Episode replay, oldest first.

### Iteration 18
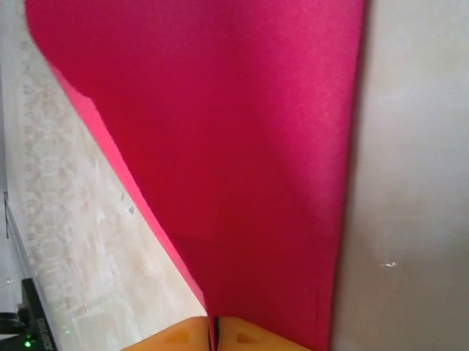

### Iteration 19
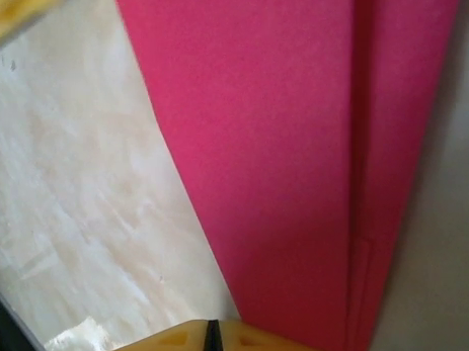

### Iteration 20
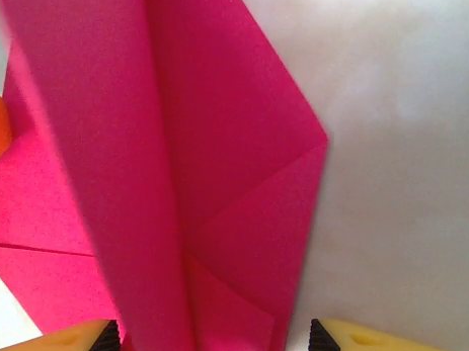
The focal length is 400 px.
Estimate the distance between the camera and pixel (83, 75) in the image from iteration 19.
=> 0.105 meters.
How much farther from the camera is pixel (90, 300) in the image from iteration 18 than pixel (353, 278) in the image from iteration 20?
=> 0.127 meters.
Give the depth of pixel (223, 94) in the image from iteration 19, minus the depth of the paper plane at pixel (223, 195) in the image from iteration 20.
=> -0.042 meters.
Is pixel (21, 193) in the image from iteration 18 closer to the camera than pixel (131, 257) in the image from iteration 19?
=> No.
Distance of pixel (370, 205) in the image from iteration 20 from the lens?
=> 0.088 meters.
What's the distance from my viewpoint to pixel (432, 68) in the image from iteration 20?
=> 0.079 meters.
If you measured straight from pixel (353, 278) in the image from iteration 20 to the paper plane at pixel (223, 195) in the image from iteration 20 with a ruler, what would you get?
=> 0.038 meters.
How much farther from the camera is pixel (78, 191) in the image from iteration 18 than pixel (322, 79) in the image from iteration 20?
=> 0.128 meters.
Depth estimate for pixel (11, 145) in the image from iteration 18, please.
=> 0.459 meters.
